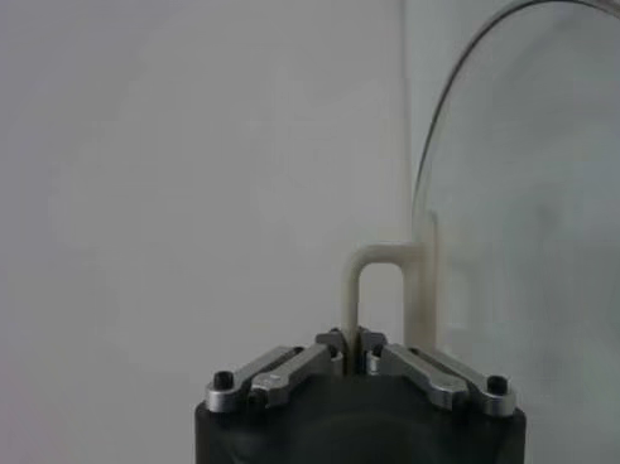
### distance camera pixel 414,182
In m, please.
roughly 0.516 m

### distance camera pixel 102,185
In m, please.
roughly 0.530 m

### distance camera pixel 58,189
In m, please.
roughly 0.530 m

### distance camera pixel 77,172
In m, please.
roughly 0.530 m

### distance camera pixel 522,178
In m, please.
roughly 0.277 m

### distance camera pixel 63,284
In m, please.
roughly 0.530 m

